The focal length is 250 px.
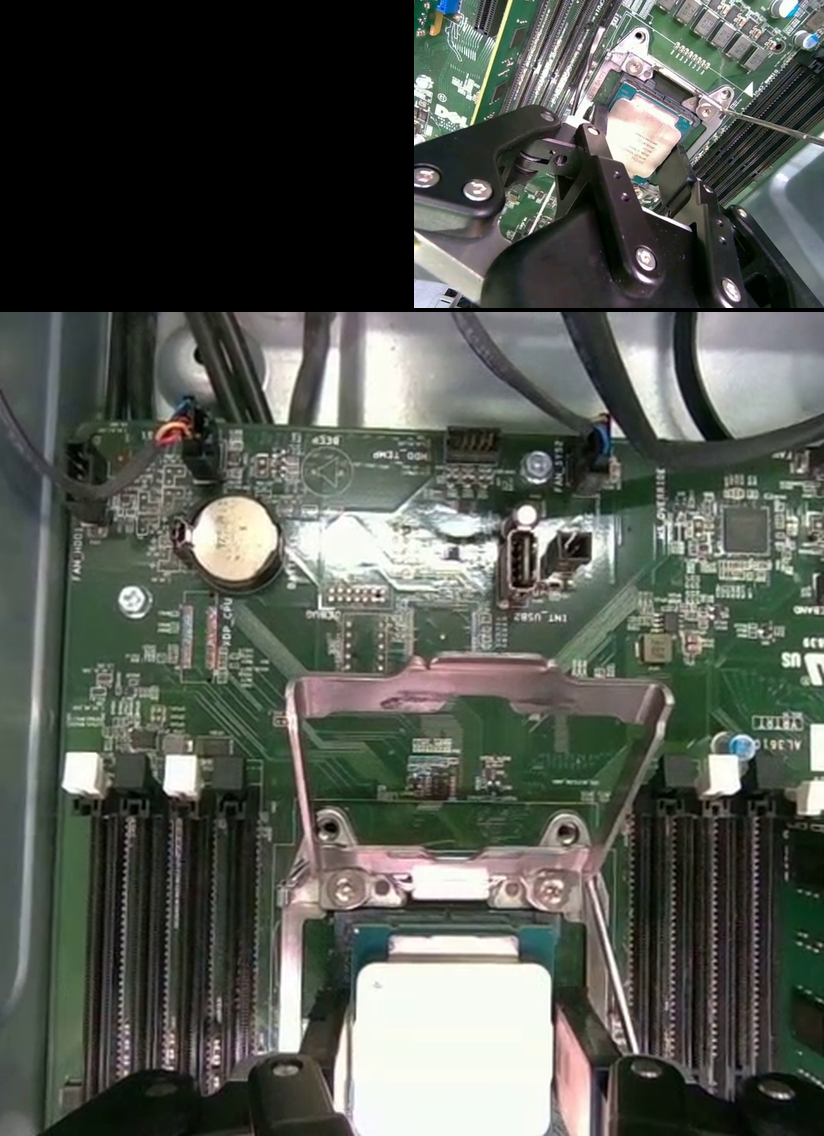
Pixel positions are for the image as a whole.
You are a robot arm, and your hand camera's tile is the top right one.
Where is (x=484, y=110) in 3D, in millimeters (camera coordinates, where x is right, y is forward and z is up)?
(-66, 124, 20)

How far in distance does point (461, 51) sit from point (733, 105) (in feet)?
0.50

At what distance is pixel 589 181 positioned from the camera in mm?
90

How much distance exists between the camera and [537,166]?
107 millimetres

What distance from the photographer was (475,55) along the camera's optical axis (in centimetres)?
13.5

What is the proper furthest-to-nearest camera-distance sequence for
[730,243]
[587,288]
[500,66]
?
[500,66] > [730,243] > [587,288]

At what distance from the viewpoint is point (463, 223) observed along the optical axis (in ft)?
0.20

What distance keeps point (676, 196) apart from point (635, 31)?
0.279 ft

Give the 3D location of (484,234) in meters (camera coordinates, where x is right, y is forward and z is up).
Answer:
(-0.034, 0.064, -0.021)

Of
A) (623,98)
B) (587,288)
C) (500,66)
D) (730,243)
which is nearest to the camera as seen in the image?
(587,288)

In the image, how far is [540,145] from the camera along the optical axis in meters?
0.10

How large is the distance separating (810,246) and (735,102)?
3.28 inches

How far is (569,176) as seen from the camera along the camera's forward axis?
0.376ft

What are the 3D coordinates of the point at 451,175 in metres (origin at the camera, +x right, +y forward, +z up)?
(-0.043, 0.064, -0.006)

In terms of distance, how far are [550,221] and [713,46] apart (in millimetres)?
165

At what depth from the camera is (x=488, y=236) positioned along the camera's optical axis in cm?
6.5

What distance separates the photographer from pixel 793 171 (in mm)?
157

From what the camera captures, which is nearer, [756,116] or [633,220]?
[633,220]

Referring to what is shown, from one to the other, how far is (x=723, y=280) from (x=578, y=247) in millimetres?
42

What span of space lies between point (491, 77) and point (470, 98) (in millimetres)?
50

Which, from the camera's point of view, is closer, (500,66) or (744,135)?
(500,66)

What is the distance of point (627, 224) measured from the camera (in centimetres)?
7.1

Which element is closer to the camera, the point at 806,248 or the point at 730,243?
the point at 730,243
